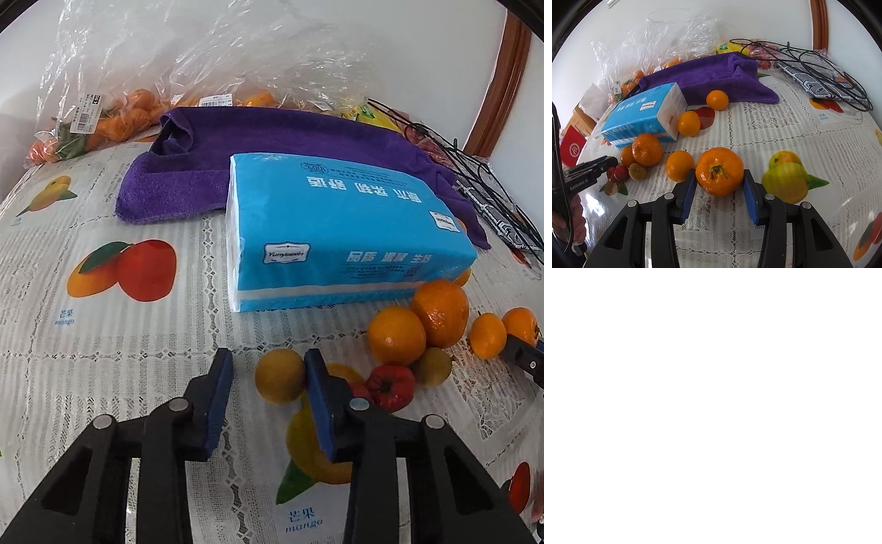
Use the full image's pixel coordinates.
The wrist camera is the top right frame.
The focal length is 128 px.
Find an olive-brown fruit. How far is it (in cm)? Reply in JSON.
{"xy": [637, 171], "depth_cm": 13.4}
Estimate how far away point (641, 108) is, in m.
0.147
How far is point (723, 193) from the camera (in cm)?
9.9
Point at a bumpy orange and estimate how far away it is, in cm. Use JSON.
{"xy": [647, 149], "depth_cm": 13.5}
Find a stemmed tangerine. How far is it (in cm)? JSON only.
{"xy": [720, 162], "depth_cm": 10.1}
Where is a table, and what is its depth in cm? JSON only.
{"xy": [778, 134], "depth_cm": 14.9}
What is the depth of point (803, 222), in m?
0.047
